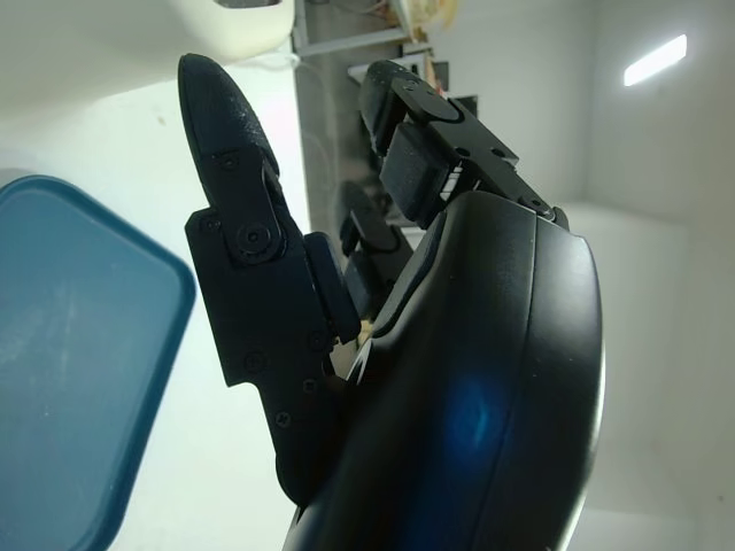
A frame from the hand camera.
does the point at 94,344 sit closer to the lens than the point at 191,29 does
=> no
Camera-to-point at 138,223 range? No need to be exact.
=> 29 cm
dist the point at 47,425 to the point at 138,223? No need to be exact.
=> 16 cm
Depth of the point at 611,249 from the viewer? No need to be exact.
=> 351 cm
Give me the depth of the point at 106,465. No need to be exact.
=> 26 cm
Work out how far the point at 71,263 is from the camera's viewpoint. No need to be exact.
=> 24 cm
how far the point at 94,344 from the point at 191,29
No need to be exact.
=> 23 cm
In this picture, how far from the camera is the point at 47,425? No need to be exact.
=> 22 cm
